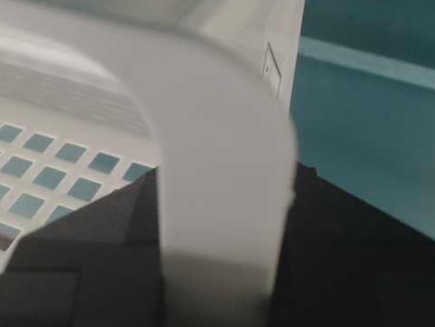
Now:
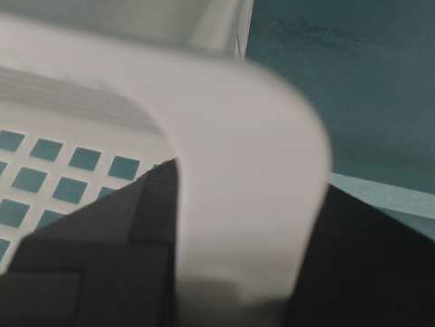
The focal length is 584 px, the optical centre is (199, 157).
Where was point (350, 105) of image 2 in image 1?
out of view
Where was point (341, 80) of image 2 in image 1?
out of view
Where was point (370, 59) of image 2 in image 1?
out of view
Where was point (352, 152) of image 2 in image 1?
out of view
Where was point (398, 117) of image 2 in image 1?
out of view
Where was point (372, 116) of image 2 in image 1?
out of view
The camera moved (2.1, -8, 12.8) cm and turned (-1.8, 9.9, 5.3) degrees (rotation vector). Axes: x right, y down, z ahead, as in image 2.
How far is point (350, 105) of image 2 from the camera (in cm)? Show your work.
Match in image 1: out of view, so can't triangulate
Estimated depth ≈ 21.4 cm
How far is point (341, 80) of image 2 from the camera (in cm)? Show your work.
Match in image 1: out of view, so can't triangulate
Estimated depth ≈ 20.9 cm
